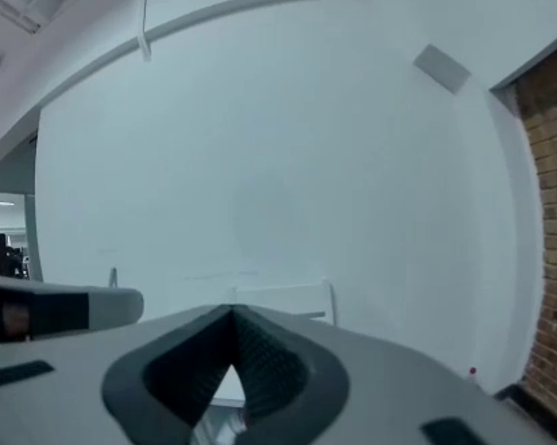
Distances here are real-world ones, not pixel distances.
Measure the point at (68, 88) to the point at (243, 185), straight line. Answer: Approximately 135.9 centimeters
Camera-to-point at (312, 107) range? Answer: Approximately 69.1 centimeters
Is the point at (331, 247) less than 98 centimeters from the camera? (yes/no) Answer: Yes
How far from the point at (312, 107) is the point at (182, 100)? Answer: Approximately 52.9 centimeters
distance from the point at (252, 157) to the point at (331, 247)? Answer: Approximately 41.6 centimeters
